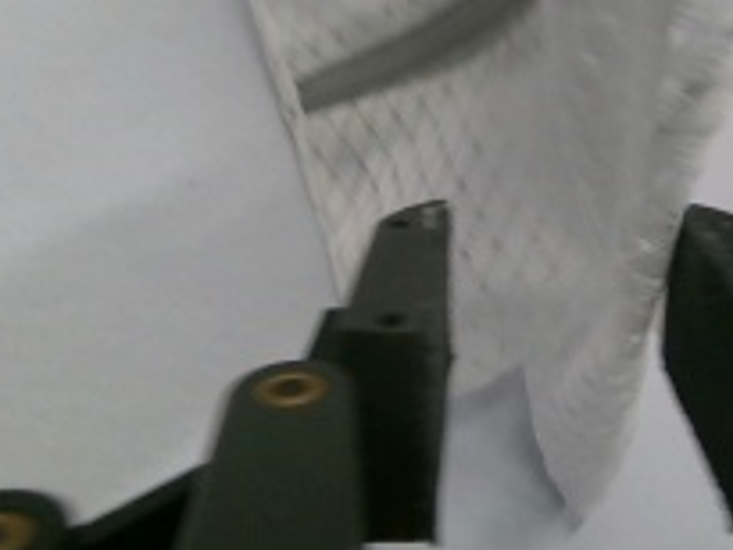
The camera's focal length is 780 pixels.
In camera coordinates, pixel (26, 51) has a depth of 17 centimeters.
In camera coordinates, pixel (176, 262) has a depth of 16 centimeters.
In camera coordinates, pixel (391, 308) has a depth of 8 centimeters.
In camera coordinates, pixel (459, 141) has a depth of 20 centimeters.
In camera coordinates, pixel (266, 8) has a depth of 19 centimeters.
